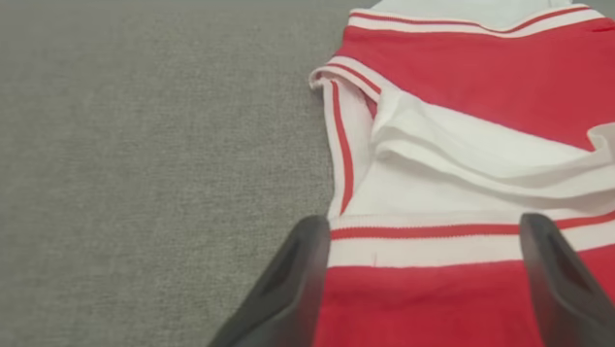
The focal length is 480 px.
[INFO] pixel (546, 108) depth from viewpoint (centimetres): 21.3
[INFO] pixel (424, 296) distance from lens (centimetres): 15.0
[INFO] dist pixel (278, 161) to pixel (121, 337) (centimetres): 8.6
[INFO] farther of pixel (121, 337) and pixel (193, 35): pixel (193, 35)
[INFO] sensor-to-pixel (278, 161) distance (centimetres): 21.0
